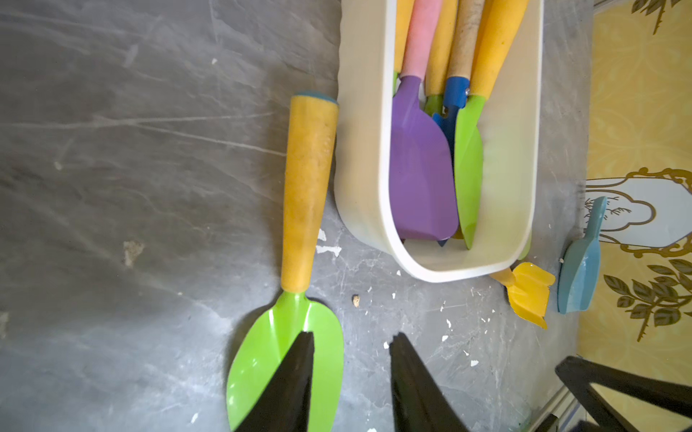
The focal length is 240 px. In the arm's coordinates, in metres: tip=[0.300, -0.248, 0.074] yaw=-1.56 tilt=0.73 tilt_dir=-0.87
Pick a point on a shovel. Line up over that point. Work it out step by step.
Shovel: at (296, 315)
Where the gripper would land: (293, 300)
Offset right in the picture ≈ 0.003 m
Offset up in the picture ≈ -0.011 m
Picture right, in the arm's axes = (cos(yaw), sin(yaw)) = (cos(-1.56), sin(-1.56)) = (0.011, -1.000)
Picture up, in the arm's axes = (-sin(yaw), cos(yaw)) = (1.000, 0.011)
Move = offset right · picture right + offset up · picture up = 0.003 · (0.011, -1.000) + (-0.011) · (1.000, 0.011) = (-0.011, -0.003) m
New position = tip + move = (0.300, -0.248) + (-0.011, -0.003) = (0.289, -0.251) m
Distance to move = √((-0.011)² + (-0.003)²) = 0.011 m
Lined up before moving (within 0.02 m)? 0.011 < 0.02, so yes
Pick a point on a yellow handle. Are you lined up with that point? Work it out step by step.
Yellow handle: at (313, 108)
Where the gripper would land: (293, 300)
Offset right in the picture ≈ 0.001 m
Offset up in the picture ≈ 0.095 m
Picture right, in the arm's axes = (cos(yaw), sin(yaw)) = (cos(-1.56), sin(-1.56)) = (0.011, -1.000)
Picture up, in the arm's axes = (-sin(yaw), cos(yaw)) = (1.000, 0.011)
Move = offset right · picture right + offset up · picture up = 0.001 · (0.011, -1.000) + 0.095 · (1.000, 0.011) = (0.095, 0.000) m
New position = tip + move = (0.300, -0.248) + (0.095, 0.000) = (0.395, -0.248) m
Distance to move = √(0.095² + 0.000²) = 0.095 m
Lined up (within 0.02 m)? 0.095 ≥ 0.02, so no
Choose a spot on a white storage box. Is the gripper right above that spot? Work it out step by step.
White storage box: at (508, 125)
Where the gripper would land: (293, 300)
Offset right in the picture ≈ 0.181 m
Offset up in the picture ≈ 0.114 m
Picture right, in the arm's axes = (cos(yaw), sin(yaw)) = (cos(-1.56), sin(-1.56)) = (0.011, -1.000)
Picture up, in the arm's axes = (-sin(yaw), cos(yaw)) = (1.000, 0.011)
Move = offset right · picture right + offset up · picture up = 0.181 · (0.011, -1.000) + 0.114 · (1.000, 0.011) = (0.116, -0.180) m
New position = tip + move = (0.300, -0.248) + (0.116, -0.180) = (0.416, -0.428) m
Distance to move = √(0.116² + (-0.180)²) = 0.214 m
Lined up (within 0.02 m)? 0.214 ≥ 0.02, so no
